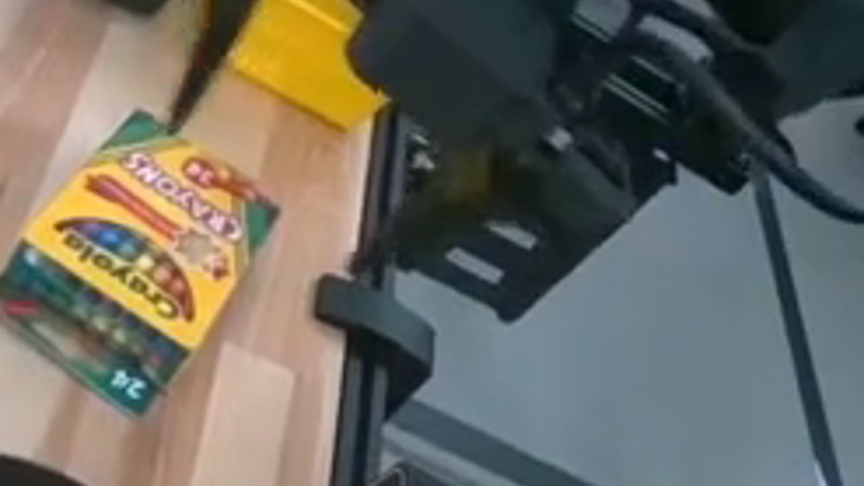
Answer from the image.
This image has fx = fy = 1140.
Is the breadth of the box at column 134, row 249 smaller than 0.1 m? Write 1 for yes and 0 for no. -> 1
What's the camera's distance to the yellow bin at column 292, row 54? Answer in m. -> 0.54 m from the camera.
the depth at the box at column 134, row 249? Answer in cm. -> It's about 42 cm away.
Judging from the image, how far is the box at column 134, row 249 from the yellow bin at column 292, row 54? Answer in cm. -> Close to 17 cm.
